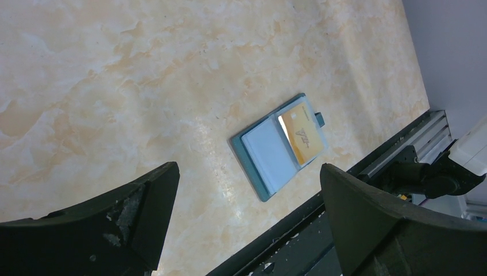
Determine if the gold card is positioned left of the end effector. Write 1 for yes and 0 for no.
0
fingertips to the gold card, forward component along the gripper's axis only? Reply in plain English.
About 183 mm, forward only.
